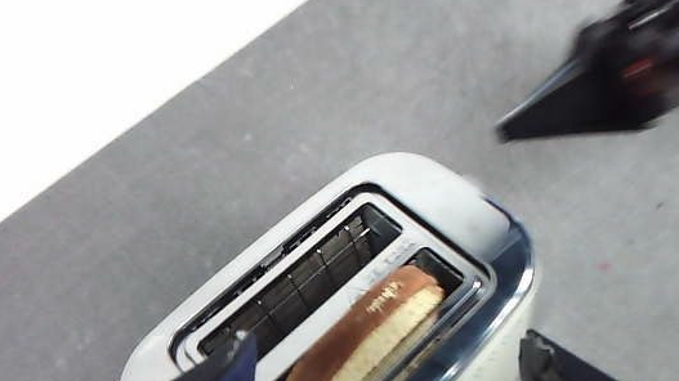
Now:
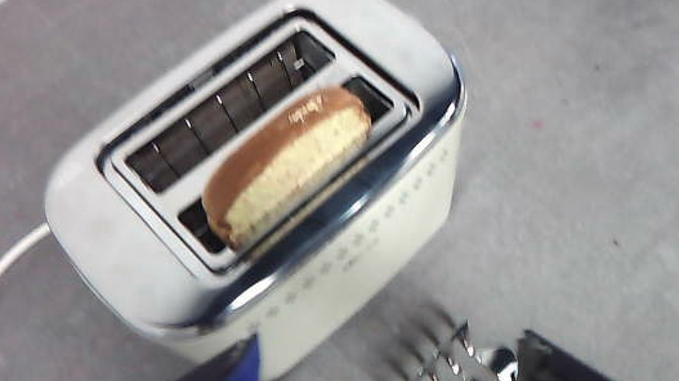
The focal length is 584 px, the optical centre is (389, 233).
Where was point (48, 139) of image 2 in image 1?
[117, 298]
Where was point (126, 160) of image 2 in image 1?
[199, 345]
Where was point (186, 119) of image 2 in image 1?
[257, 297]
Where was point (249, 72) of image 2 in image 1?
[317, 247]
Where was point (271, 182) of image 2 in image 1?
[349, 372]
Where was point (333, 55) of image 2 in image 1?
[399, 227]
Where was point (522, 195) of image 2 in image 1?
[596, 343]
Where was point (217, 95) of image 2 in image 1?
[287, 273]
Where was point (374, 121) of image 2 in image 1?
[446, 297]
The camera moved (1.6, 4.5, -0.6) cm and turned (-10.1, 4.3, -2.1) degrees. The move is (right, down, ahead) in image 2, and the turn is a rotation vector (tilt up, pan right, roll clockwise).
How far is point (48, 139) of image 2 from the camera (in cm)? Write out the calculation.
Same point in image 1: (117, 298)
Lens distortion: small
With the camera's turn undone = (117, 298) rotated by (10.1, -4.3, 2.1) degrees = (62, 184)
Shift in y = 184 - 139 = 45 px
Pixels from centre = 184 - 233 = -49 px
Depth = (focal length * move down - pixels from centre * move ahead) / shift = (584 * 4.5 - (-49) * (-0.6)) / 45 = (2628 - 29.4) / 45 = 2598.6 / 45 = 57.7 cm
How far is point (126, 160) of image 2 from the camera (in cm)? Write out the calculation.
Same point in image 1: (199, 345)
Lens distortion: small
With the camera's turn undone = (199, 345) rotated by (10.1, -4.3, 2.1) degrees = (151, 234)
Shift in y = 234 - 160 = 74 px
Pixels from centre = 234 - 233 = 1 px
Depth = (focal length * move down - pixels from centre * move ahead) / shift = (584 * 4.5 - 1 * (-0.6)) / 74 = (2628 - (-0.6)) / 74 = 2628.6 / 74 = 35.5 cm
